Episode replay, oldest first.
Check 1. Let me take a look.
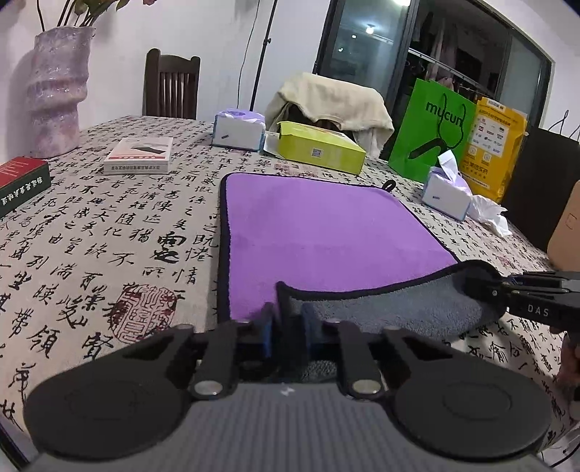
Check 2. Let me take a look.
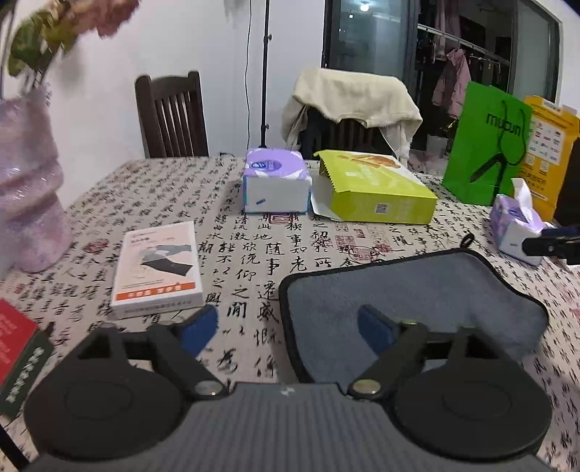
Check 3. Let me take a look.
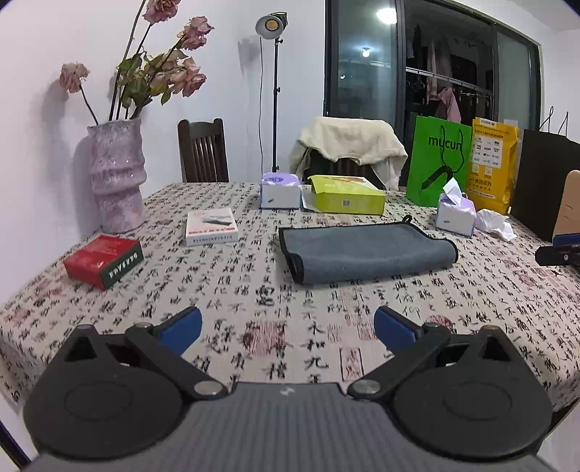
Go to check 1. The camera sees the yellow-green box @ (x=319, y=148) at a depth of 49.7 cm.
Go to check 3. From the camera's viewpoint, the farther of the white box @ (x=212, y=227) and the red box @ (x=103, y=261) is the white box.
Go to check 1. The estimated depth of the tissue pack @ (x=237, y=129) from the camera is 48.3 cm.
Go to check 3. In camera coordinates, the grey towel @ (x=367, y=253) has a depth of 41.8 cm.
